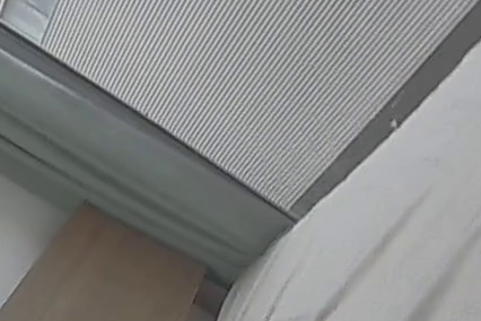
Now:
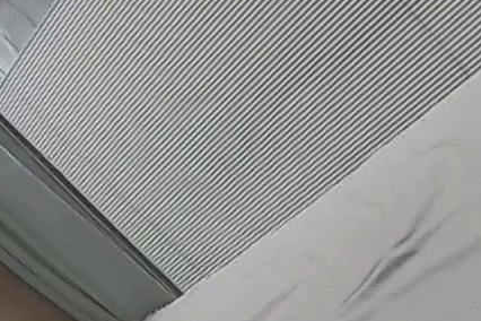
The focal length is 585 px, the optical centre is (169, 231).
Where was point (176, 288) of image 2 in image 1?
[289, 214]
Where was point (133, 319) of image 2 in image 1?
[256, 250]
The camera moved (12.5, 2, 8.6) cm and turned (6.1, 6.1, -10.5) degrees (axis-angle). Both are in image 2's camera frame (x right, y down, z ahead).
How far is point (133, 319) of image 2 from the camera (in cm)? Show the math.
Same point in image 1: (256, 250)
Lens distortion: small
Corrected for the turn = (256, 250) rotated by (-6.1, -6.1, 10.5) degrees = (183, 322)
Parallax in x = 183 - 133 = 50 px
Pixels from centre = 183 - 169 = 14 px
Depth = (focal length · move right - pixels from centre · move ahead) / parallax = (585 · 12.5 - 14 · 8.6) / 50 = (7312.5 - 120.4) / 50 = 7192.1 / 50 = 143.8 cm
